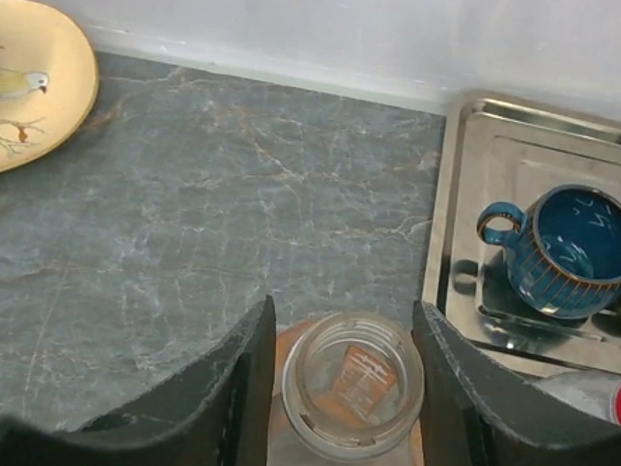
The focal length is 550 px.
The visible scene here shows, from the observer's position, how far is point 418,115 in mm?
482

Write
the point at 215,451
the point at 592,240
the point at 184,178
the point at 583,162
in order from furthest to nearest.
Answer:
1. the point at 583,162
2. the point at 184,178
3. the point at 592,240
4. the point at 215,451

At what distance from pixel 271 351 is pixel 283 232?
28.8 cm

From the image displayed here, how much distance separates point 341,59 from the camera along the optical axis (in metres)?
0.494

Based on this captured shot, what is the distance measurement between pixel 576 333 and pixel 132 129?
0.376m

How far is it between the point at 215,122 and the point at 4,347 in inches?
8.88

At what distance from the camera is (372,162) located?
0.451m

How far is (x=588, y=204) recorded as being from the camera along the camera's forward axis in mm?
369

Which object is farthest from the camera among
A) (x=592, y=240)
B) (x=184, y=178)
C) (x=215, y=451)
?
(x=184, y=178)

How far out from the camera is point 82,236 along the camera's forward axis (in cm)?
40.0

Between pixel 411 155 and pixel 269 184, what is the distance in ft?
0.400

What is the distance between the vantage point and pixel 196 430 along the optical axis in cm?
7.1

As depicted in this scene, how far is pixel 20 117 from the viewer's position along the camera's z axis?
0.443m

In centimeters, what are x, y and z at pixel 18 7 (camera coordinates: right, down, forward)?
(-24.7, -19.1, 48.4)

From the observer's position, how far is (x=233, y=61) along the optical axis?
1.654ft

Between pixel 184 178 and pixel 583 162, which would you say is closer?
pixel 184 178

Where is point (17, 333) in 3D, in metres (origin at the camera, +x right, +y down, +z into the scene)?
(-0.185, 0.064, 0.360)

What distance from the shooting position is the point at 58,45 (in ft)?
1.552

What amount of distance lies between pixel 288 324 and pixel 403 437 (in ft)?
0.809

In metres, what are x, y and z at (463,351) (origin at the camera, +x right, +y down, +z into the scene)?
(0.030, 0.023, 0.105)

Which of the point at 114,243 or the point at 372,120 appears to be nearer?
the point at 114,243

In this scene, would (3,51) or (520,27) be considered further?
(3,51)

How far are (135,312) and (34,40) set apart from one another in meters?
0.265
